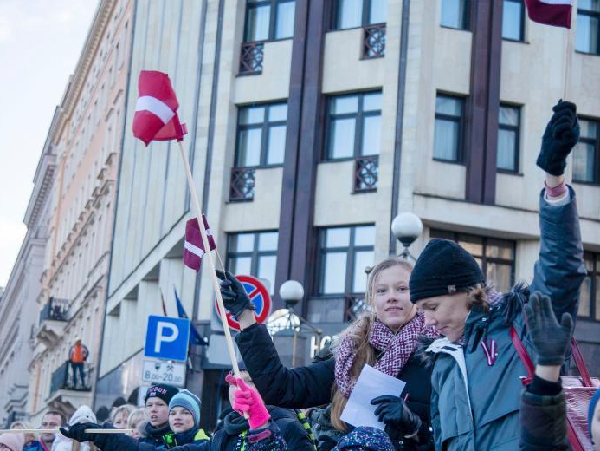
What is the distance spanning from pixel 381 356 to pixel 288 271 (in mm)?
22513

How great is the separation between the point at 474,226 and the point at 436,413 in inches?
896

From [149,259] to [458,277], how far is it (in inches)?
1247

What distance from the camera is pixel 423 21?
28.4m

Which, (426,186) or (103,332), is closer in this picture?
(426,186)

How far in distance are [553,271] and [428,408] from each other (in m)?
1.47

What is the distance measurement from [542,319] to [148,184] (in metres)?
35.2

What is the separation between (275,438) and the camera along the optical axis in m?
5.74

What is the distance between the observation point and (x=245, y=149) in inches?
1191

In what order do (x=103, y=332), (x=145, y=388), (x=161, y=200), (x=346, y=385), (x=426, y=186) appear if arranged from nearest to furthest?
(x=346, y=385) → (x=145, y=388) → (x=426, y=186) → (x=161, y=200) → (x=103, y=332)

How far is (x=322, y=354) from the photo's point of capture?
6.63 m

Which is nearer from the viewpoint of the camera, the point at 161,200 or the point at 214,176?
the point at 214,176

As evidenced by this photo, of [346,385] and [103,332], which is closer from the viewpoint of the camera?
[346,385]

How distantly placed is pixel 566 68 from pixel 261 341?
6.53 feet

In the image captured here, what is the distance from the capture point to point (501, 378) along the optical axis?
4647 mm

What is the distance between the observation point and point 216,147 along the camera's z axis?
30177 millimetres

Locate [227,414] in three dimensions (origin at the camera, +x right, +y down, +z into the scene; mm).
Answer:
(-448, 1159, 7578)

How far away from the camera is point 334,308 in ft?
91.2

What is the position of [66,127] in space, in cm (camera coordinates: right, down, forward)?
(-1395, -586, 7379)

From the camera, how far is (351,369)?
585cm

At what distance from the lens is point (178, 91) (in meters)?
33.8

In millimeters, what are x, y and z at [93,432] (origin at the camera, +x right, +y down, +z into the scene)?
(-1157, 1159, 6910)

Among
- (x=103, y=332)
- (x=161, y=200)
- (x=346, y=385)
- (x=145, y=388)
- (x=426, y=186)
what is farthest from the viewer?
(x=103, y=332)
